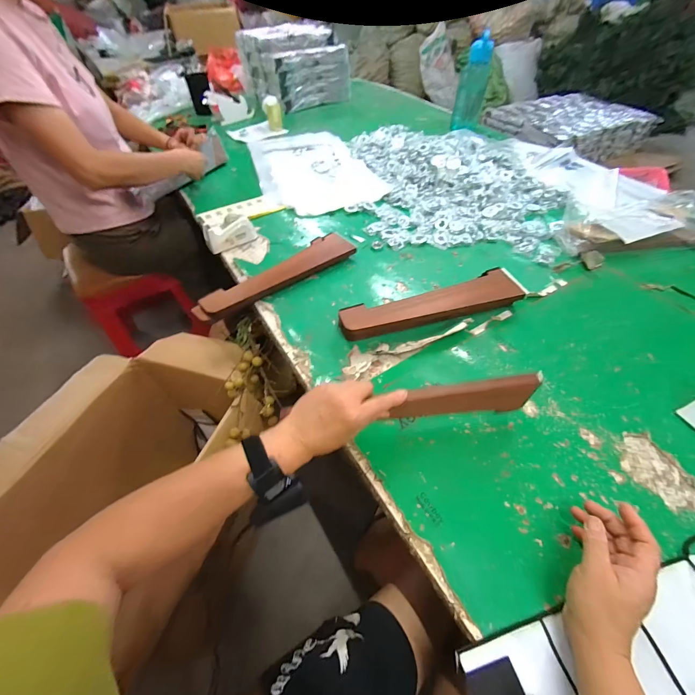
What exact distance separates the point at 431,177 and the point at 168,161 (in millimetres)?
723

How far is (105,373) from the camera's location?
2.471 ft

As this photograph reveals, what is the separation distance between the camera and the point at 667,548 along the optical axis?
1.275 feet

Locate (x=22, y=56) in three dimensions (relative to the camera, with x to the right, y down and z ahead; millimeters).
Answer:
(-624, -558, 608)

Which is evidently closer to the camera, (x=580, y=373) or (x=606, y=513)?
(x=606, y=513)

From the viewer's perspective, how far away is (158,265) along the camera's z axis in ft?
3.502

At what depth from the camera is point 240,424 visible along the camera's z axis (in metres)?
0.615

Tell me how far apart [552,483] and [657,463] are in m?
0.162

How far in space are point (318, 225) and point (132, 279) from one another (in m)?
0.660

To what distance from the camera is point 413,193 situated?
36.49 inches

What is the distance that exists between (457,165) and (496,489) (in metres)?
0.887

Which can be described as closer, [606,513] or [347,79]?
[606,513]

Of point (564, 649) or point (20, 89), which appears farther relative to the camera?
point (20, 89)

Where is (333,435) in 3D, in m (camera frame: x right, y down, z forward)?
(-0.016, 0.105, 0.380)

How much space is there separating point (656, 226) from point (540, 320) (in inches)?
16.73

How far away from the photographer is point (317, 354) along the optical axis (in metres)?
0.576

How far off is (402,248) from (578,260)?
0.400 meters

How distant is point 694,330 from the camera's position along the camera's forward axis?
0.600 m

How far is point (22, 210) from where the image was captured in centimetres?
127.9

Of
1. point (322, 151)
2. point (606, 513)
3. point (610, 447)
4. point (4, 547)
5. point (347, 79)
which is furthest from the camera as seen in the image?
point (347, 79)

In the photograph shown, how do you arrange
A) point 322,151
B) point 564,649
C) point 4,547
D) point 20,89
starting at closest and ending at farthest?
point 564,649 < point 4,547 < point 20,89 < point 322,151

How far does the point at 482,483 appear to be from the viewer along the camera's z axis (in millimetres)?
436

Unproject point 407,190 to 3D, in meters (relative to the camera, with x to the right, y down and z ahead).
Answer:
(0.178, -0.464, 0.936)
